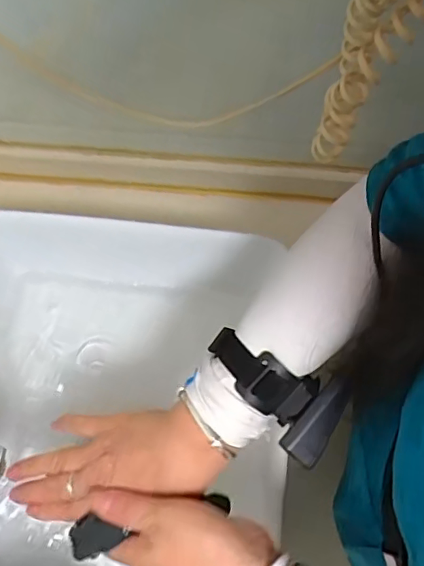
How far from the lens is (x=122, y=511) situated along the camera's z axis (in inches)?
14.92

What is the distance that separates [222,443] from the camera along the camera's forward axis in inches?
14.26

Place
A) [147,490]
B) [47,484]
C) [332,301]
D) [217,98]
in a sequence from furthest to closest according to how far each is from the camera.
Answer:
[217,98]
[47,484]
[147,490]
[332,301]

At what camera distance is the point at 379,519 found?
343mm

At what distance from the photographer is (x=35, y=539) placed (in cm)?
52.5

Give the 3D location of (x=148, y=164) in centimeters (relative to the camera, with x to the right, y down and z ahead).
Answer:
(-8.1, -15.6, 65.1)

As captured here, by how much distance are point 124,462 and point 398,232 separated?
0.256 metres

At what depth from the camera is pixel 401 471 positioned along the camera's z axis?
0.949ft

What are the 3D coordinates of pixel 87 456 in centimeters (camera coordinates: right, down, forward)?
(-9.4, 13.0, 41.3)

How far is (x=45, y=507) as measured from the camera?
428 millimetres

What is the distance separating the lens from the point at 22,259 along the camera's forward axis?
575mm

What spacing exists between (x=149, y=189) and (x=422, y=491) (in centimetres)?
53.1

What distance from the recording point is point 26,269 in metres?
0.585

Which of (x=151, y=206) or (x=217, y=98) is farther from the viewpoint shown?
(x=151, y=206)

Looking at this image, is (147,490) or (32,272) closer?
(147,490)

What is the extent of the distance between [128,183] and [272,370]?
16.50 inches

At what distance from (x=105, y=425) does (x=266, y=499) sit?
0.179 meters

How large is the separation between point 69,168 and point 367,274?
0.487m

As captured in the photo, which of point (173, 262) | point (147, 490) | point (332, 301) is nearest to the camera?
point (332, 301)

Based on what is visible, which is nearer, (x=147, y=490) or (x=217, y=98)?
(x=147, y=490)

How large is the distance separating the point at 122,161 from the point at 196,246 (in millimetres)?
190

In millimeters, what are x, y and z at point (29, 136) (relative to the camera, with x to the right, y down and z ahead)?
(-229, -187, 639)

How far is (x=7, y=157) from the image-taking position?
676mm
